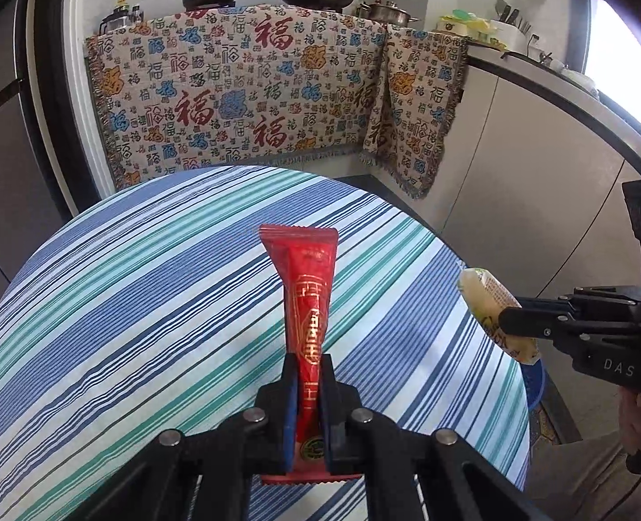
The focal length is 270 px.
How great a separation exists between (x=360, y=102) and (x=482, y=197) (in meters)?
0.558

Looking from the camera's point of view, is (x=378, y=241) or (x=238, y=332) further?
(x=378, y=241)

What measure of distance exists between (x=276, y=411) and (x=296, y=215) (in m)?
0.284

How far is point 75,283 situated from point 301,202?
1.009 feet

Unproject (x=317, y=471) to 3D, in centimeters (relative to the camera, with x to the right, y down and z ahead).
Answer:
(0.0, 7.2, 7.3)

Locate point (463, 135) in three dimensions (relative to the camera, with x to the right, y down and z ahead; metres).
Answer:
(0.452, -0.406, 0.716)

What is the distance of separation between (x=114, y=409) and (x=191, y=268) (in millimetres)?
158

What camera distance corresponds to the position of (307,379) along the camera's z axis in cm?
8.9

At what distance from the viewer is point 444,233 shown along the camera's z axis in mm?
921

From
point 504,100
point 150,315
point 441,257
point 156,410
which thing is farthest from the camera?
point 504,100

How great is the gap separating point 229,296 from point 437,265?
233 millimetres

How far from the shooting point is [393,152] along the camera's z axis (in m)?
0.970

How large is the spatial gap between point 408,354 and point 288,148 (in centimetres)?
88.8

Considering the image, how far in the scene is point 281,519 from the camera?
111 mm

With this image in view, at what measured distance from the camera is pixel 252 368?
190 mm

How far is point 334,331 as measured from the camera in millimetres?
223

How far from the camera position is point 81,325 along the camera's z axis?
18.7cm

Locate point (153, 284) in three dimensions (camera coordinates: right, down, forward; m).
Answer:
(-0.166, 0.021, 0.235)

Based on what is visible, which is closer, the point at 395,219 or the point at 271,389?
the point at 271,389

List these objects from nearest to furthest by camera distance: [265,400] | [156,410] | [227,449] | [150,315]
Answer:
[227,449] → [265,400] → [156,410] → [150,315]

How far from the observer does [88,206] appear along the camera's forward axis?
2.035 ft

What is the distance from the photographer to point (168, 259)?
26.2 cm

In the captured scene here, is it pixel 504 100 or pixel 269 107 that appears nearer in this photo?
pixel 504 100
